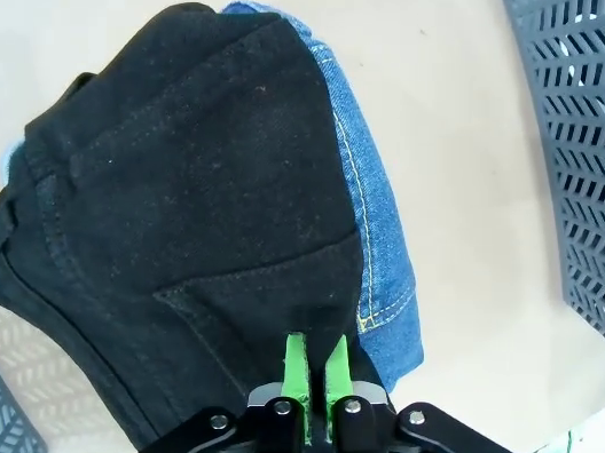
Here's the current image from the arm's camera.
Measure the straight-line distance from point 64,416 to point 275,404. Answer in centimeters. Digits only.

26.6

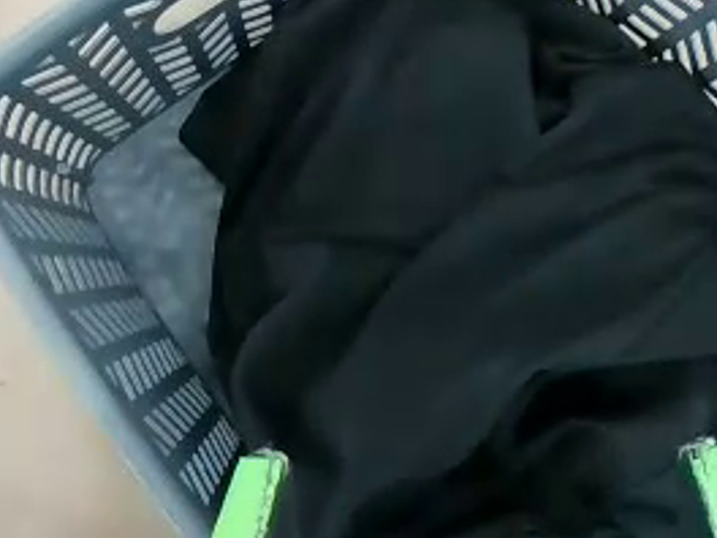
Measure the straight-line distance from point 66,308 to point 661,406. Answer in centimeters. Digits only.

16.4

